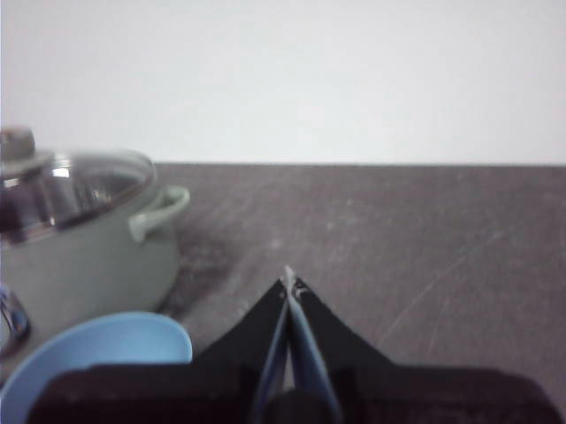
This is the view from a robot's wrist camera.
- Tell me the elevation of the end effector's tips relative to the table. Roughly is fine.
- The drop is 18 centimeters.
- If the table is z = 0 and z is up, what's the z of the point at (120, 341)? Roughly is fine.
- It's 4 centimeters up.
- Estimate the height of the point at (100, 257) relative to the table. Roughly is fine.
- Its height is 10 centimeters.
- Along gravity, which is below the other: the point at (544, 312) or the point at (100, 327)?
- It's the point at (544, 312).
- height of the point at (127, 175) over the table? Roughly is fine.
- Its height is 12 centimeters.
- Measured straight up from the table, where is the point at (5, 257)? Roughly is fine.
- Its height is 13 centimeters.
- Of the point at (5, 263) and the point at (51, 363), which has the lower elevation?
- The point at (51, 363) is lower.
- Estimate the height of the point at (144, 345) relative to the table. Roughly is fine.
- Its height is 4 centimeters.
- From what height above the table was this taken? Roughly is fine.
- It's 26 centimeters up.
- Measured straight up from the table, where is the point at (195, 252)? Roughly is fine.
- Its height is 0 centimeters.
